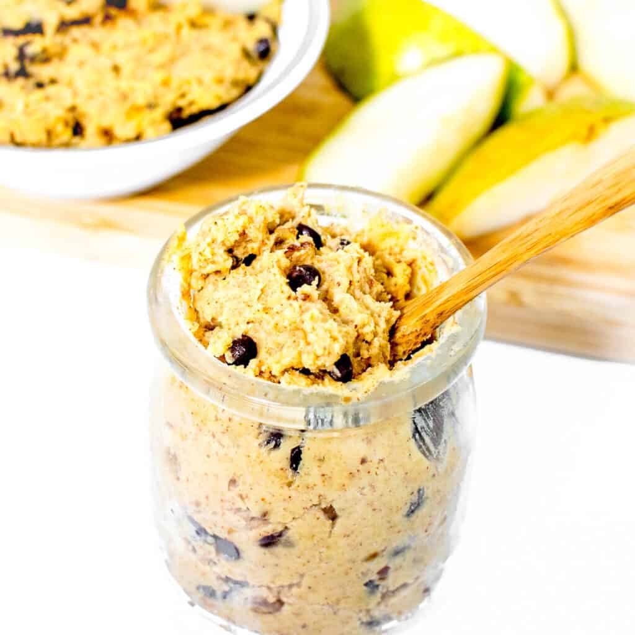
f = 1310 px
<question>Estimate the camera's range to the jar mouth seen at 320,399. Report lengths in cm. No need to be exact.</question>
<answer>Roughly 22 cm</answer>
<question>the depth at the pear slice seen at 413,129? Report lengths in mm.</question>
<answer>Roughly 369 mm</answer>
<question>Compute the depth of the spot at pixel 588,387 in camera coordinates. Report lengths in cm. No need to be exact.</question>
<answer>Roughly 32 cm</answer>
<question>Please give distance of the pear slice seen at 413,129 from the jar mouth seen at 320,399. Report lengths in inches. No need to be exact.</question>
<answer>Roughly 7 in</answer>
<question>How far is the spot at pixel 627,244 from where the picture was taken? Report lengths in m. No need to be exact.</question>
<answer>Roughly 0.36 m</answer>
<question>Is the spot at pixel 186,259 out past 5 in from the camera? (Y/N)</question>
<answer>Y</answer>
